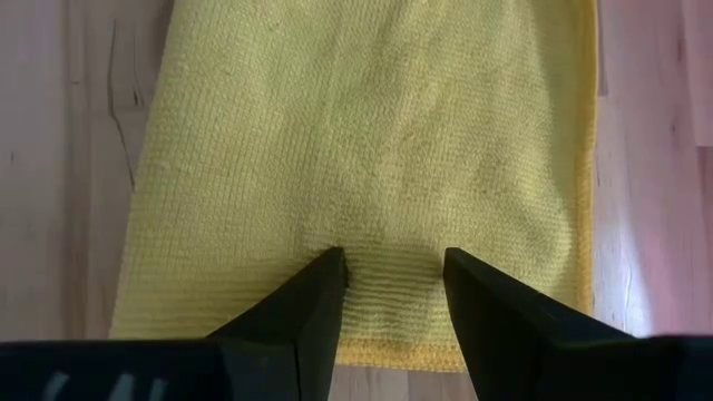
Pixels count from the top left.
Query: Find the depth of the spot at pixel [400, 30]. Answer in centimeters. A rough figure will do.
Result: The depth is 12cm.
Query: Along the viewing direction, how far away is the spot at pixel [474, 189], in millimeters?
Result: Maybe 116mm.
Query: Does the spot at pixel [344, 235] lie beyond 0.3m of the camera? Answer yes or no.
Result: no
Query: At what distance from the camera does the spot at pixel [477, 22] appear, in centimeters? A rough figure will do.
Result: It's about 12cm away.
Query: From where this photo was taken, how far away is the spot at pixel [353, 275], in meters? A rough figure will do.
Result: Close to 0.10m.
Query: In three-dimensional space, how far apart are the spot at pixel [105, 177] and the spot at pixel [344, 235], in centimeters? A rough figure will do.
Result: Just about 6cm.
